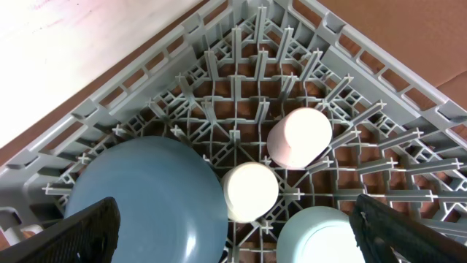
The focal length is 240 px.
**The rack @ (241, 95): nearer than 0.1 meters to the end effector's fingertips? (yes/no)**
no

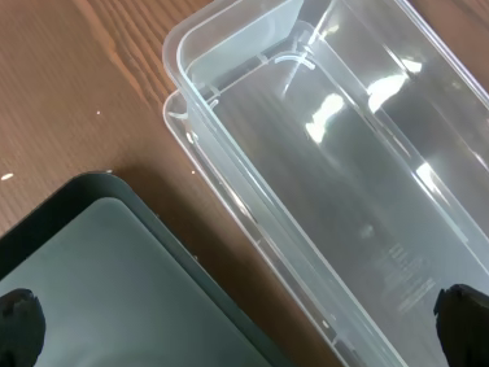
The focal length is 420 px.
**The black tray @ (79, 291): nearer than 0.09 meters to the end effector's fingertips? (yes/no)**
no

